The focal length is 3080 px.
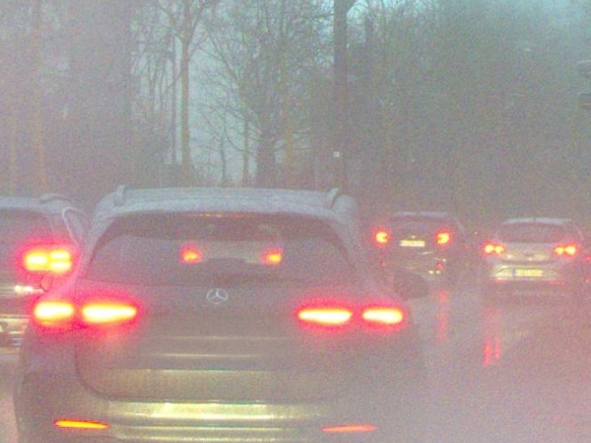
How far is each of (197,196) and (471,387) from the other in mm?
1415

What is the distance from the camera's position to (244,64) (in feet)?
42.8

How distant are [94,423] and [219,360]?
1.94 feet

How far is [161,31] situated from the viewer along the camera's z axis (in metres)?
13.1

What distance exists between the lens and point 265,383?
1302 cm

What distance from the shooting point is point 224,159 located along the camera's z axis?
13.1m

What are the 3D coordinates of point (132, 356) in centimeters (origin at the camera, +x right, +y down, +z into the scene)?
(-69, 57, 1306)

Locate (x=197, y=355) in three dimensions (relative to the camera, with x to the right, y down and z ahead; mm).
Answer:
(-418, 567, 13076)

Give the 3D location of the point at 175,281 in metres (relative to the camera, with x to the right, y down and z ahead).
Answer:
(-0.51, 0.25, 13.01)

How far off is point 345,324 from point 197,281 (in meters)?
0.66

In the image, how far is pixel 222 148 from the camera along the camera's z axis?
42.9 ft

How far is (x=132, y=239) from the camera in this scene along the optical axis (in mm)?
13114

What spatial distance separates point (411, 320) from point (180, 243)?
1.03m

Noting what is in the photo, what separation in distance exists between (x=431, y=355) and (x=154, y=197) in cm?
135

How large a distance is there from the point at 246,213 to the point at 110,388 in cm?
94

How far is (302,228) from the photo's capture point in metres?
13.1

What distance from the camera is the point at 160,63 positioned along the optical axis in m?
13.1

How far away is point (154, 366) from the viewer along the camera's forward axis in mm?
13062
